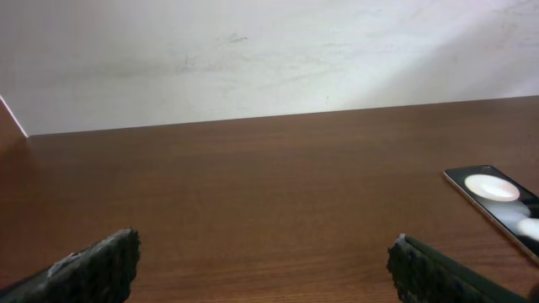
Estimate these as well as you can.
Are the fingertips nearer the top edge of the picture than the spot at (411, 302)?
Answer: yes
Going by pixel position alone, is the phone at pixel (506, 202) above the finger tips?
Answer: yes
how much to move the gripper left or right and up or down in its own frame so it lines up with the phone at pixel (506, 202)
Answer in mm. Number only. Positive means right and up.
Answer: [+281, -123]
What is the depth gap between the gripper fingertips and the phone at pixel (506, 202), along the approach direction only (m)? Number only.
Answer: 0.192
